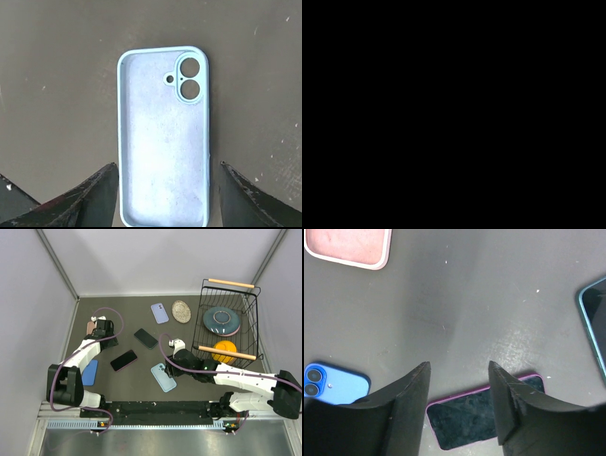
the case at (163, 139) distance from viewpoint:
9.7 inches
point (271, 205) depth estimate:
3.5 inches
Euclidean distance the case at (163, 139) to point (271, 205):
6.3 inches
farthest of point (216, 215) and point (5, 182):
point (5, 182)
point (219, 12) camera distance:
9.1 inches
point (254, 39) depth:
8.8 inches
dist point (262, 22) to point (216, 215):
6.2 inches
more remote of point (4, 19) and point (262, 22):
point (4, 19)
